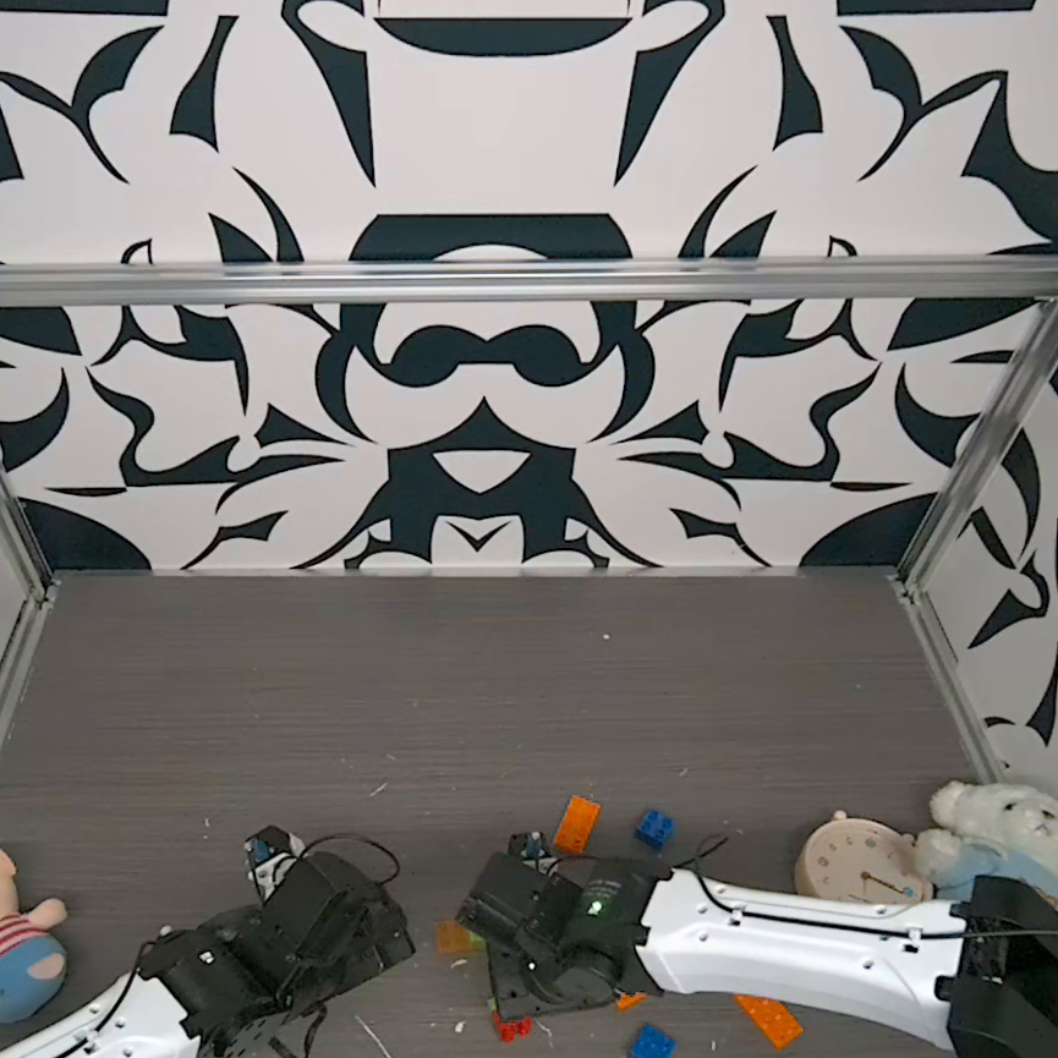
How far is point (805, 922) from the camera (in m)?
0.523
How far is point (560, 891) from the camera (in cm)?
66.0
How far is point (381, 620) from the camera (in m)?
1.239
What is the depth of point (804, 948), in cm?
51.2
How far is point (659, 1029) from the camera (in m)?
0.853
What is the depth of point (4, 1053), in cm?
49.8
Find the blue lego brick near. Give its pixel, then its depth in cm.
(652, 1047), 83.1 cm
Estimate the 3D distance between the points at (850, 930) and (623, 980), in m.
0.149
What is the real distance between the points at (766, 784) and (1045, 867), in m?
0.268
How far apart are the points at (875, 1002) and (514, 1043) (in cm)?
43.2
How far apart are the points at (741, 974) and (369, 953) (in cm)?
31.0
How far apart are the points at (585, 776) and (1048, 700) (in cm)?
51.6
